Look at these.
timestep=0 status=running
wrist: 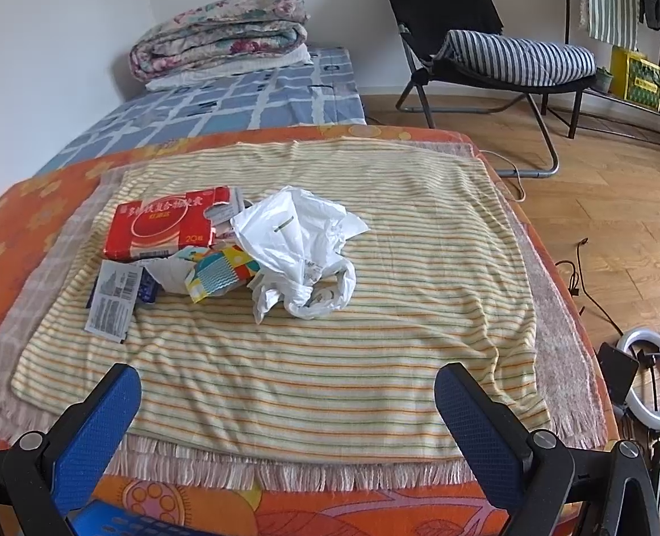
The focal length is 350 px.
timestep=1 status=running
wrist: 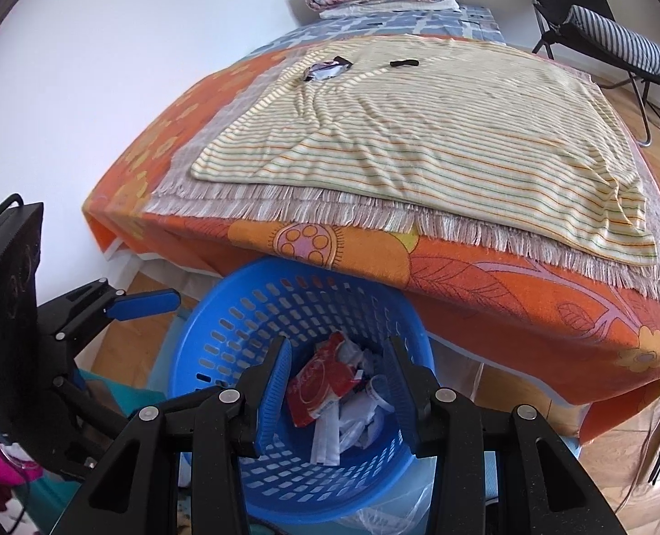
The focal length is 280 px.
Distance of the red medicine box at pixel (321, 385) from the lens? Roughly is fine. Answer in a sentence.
From the lens, the red medicine box at pixel (321, 385) is about 15 inches away.
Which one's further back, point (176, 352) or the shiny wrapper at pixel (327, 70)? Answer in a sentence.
Seen from the camera, of point (176, 352) and the shiny wrapper at pixel (327, 70) the further one is the shiny wrapper at pixel (327, 70).
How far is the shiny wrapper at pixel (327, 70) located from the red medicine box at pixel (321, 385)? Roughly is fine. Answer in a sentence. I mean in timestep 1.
The estimated distance from the red medicine box at pixel (321, 385) to the shiny wrapper at pixel (327, 70) is 18 inches.
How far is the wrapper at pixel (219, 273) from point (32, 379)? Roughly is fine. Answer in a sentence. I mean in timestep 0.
The vector from the wrapper at pixel (219, 273) to point (32, 379) has a length of 9 inches.
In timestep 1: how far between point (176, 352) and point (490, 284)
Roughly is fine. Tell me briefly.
Going straight from point (176, 352) to point (490, 284) covers 11 inches.
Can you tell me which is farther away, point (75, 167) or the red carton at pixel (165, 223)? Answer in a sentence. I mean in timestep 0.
Between point (75, 167) and the red carton at pixel (165, 223), the greater distance from the camera belongs to point (75, 167).
